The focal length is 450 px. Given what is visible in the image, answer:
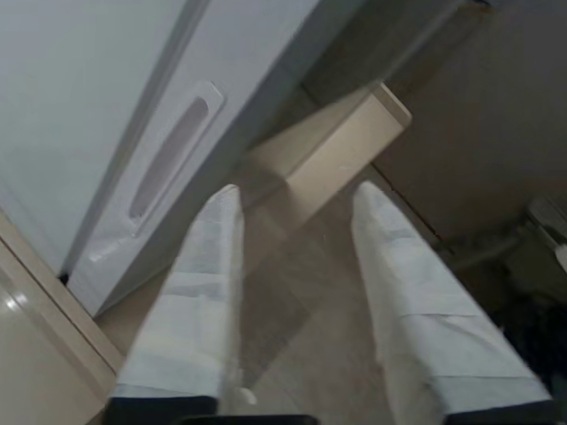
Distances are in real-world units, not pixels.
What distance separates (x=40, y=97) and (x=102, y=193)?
74 mm

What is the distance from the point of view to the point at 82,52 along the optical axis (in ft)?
0.81

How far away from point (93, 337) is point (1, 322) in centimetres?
8.0

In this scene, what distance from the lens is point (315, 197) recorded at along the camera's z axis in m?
0.73

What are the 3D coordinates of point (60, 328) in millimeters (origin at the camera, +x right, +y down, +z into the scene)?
(-199, 104, 386)

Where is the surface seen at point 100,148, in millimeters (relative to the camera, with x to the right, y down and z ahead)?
(-115, -40, 277)

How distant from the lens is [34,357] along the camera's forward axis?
38.2 centimetres

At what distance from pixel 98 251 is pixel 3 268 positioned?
11.2cm

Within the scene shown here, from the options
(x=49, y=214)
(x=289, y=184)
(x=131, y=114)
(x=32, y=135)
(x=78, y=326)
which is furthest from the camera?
(x=289, y=184)

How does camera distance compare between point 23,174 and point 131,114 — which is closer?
point 131,114

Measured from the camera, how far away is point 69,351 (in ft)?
1.26

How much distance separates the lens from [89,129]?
0.28 metres

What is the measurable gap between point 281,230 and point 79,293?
0.31 m

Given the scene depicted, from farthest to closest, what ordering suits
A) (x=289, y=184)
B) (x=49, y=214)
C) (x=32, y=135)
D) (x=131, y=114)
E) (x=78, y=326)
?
(x=289, y=184), (x=78, y=326), (x=49, y=214), (x=32, y=135), (x=131, y=114)

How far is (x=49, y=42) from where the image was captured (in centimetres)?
25.9

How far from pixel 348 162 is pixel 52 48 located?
635mm

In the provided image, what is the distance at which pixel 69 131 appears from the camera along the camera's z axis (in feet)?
0.94

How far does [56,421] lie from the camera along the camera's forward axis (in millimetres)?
366

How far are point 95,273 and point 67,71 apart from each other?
0.17 metres

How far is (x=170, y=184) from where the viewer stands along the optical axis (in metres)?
0.27

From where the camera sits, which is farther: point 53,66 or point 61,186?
point 61,186

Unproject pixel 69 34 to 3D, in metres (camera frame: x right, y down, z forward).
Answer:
(-0.119, -0.099, 0.246)

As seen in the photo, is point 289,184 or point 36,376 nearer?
point 36,376
